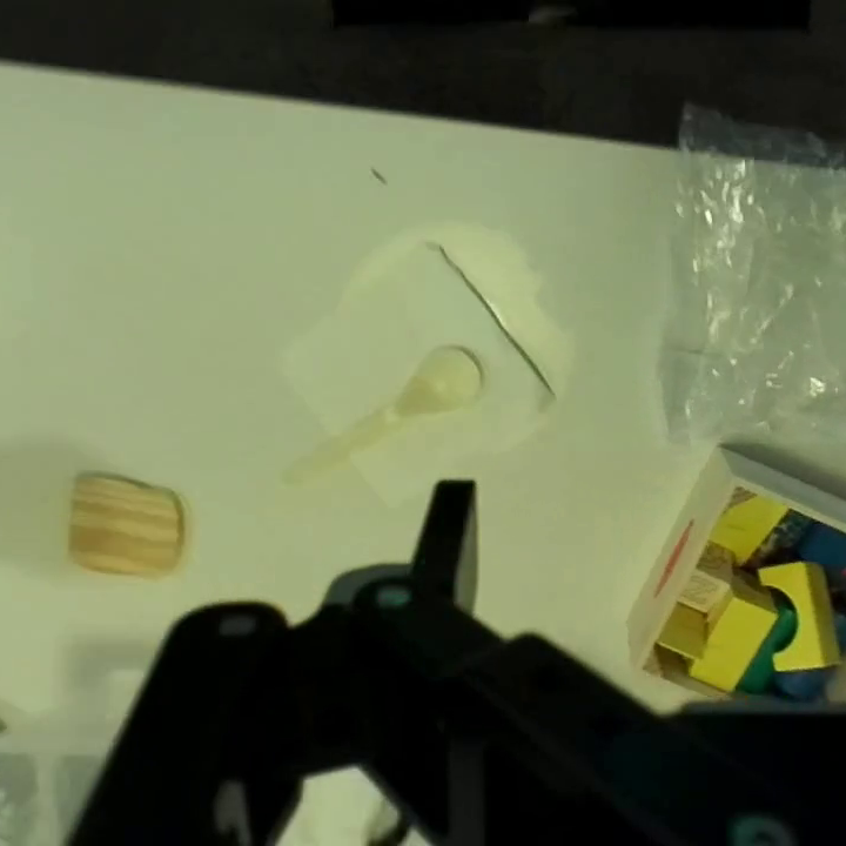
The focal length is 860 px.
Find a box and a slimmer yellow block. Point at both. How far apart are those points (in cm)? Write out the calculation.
Box: at (750, 501), depth ≈ 50.4 cm
Slimmer yellow block: at (812, 653), depth ≈ 49.3 cm
Difference in the image plane ≈ 9.2 cm
Depth difference = 50.4 - 49.3 = 1.1 cm
Distance = sqrt(difference in the image plane^2 + depth difference^2) = sqrt(9.2^2 + 1.1^2) = 9.3 cm
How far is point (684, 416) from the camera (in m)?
0.517
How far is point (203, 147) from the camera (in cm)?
48.8
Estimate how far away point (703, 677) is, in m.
0.509
